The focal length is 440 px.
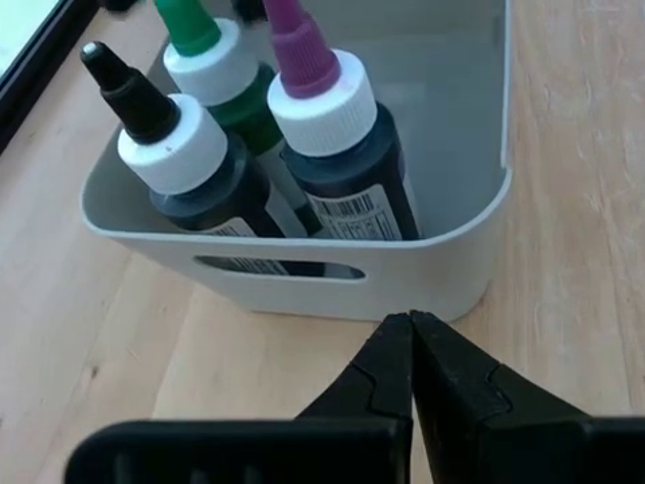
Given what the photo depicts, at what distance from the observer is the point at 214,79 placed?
137mm

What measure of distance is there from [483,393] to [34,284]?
27.4cm

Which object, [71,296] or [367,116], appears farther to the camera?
[71,296]

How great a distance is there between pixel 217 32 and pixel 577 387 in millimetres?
167

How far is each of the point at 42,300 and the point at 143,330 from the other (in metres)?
0.075

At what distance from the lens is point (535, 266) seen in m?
0.170

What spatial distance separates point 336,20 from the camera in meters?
0.264

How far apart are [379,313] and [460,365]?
0.091 m

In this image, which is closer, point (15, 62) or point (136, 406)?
point (136, 406)

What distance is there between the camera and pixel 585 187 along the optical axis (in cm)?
18.0

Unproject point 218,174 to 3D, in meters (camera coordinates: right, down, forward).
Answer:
(-0.030, -0.020, 0.133)

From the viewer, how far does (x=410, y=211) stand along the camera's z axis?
145mm

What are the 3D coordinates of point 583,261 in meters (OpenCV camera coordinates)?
(0.105, 0.008, 0.164)

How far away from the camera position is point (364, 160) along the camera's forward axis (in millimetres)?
120

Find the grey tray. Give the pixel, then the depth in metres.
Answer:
[469, 256], 0.116 metres

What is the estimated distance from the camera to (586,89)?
20.4cm

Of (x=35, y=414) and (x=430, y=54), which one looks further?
(x=430, y=54)

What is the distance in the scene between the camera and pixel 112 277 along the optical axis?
0.245 meters
